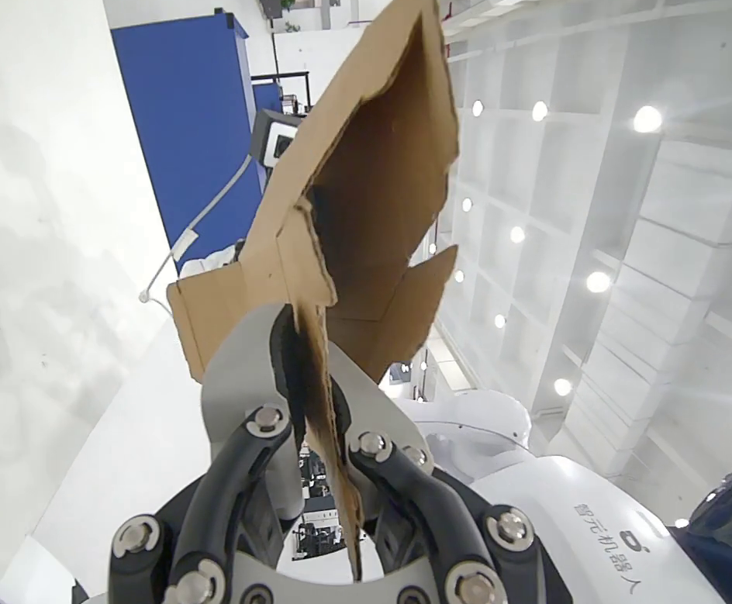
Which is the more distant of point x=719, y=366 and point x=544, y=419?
My answer is point x=544, y=419.
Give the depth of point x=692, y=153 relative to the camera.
Approximately 4.12m.
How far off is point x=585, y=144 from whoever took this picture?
Its depth is about 5.25m.
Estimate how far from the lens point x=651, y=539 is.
0.30m from the camera.
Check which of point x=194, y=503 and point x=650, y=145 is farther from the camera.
point x=650, y=145
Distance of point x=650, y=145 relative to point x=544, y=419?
It comes to 4.35m.
